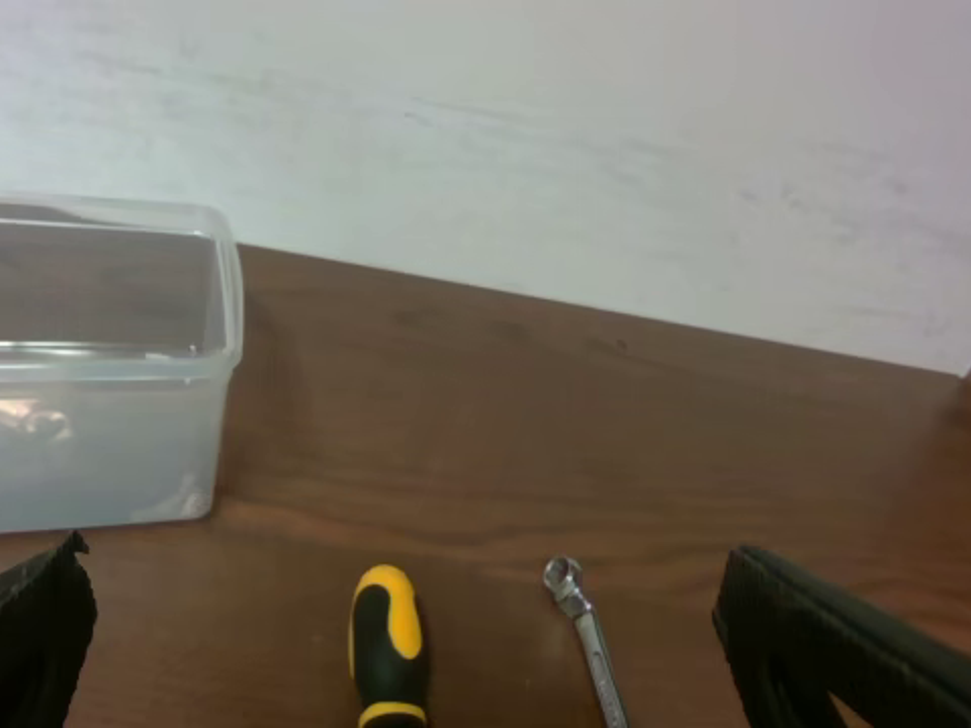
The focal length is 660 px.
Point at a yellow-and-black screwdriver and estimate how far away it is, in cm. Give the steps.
Position in the image: (387, 646)
Endpoints: (348, 646), (425, 646)
Span in pixels = 425 - 348 = 77 px
Real span ≈ 3.0 cm
Depth = focal length × real span / span in pixels = 660 × 3.0 / 77 = 25.7 cm
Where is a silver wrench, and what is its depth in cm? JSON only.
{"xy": [585, 631], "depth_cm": 30.3}
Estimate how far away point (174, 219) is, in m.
0.39
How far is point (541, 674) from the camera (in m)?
0.28
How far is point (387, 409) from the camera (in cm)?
43.2
